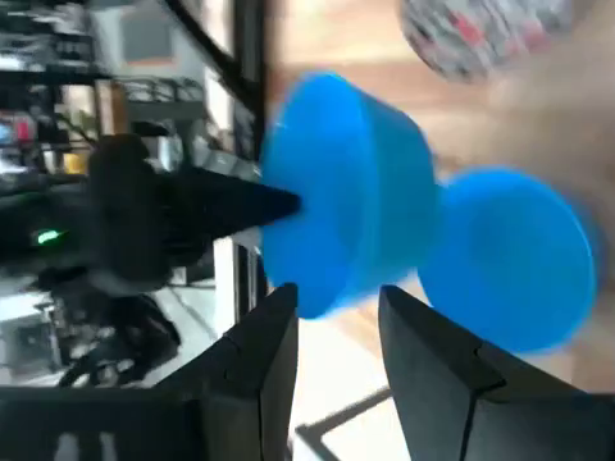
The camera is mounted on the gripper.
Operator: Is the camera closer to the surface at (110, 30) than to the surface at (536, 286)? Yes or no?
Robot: no
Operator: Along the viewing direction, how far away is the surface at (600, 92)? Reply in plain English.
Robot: From the viewpoint of this photo, the surface at (600, 92) is 23.8 cm away.
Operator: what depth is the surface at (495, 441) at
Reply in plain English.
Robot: The camera is separated from the surface at (495, 441) by 5.5 cm.
